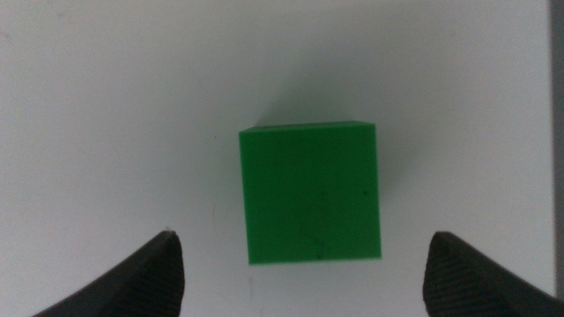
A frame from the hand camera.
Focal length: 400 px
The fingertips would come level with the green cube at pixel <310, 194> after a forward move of 33 millimetres.
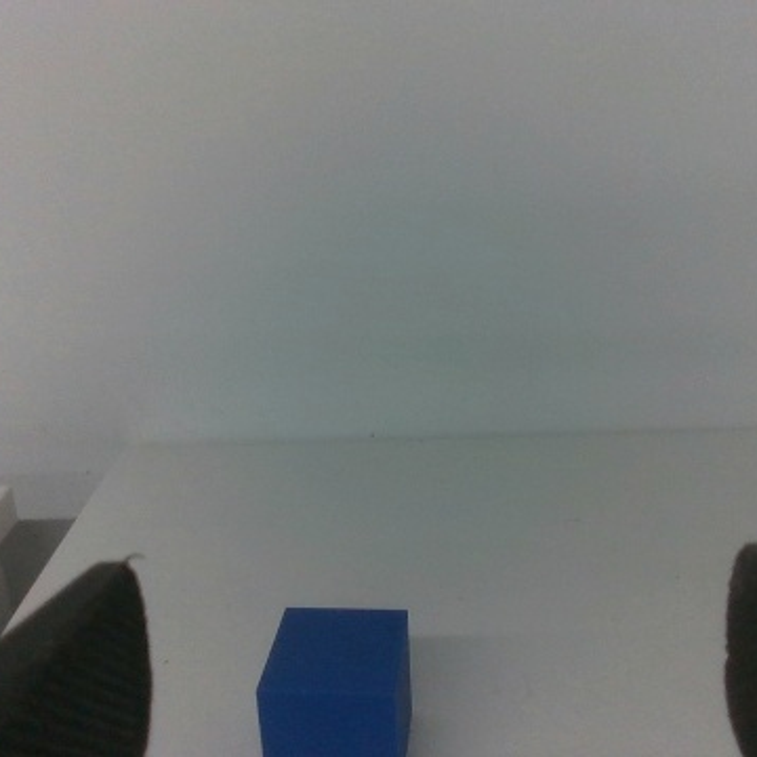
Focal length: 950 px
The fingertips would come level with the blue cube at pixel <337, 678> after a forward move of 176 millimetres.
